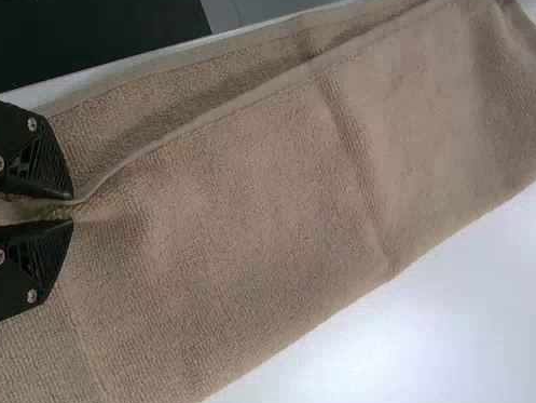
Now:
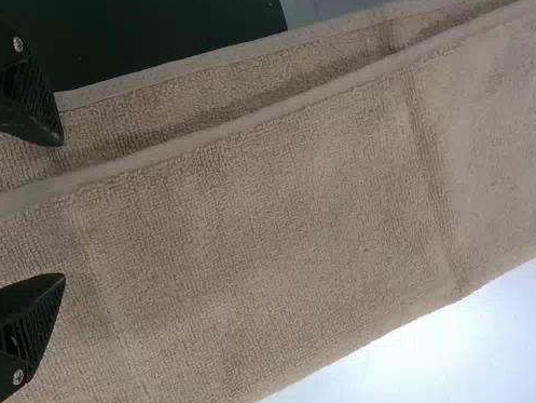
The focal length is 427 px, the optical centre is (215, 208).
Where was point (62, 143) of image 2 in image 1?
moved
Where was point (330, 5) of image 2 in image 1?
hidden
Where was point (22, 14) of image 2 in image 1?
out of view
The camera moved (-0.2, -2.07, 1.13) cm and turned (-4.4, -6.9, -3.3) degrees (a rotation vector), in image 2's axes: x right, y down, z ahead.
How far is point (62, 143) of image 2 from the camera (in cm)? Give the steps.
Same point in image 1: it moved, so can't triangulate
Depth ≈ 17.7 cm
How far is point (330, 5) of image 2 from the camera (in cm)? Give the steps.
Same point in image 1: hidden, so can't triangulate
Depth ≈ 106.5 cm
